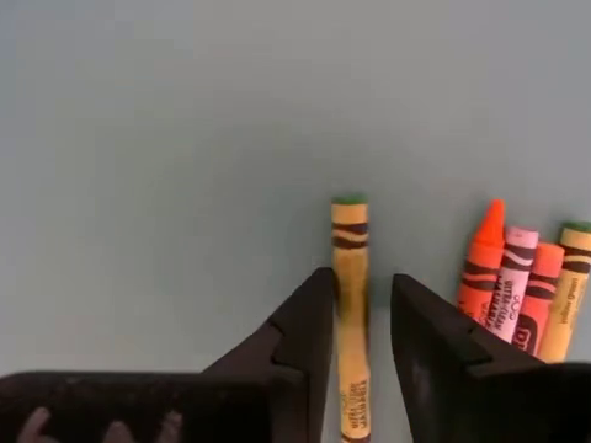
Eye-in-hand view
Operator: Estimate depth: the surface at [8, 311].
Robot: It's 9.3 cm away.
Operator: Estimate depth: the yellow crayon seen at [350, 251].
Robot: It's 9.4 cm away.
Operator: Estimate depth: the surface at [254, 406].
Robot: It's 4.1 cm away.
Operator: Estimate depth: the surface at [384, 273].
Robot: It's 9.5 cm away.
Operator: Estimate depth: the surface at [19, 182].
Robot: It's 8.7 cm away.
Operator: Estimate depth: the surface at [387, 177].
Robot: It's 9.0 cm away.
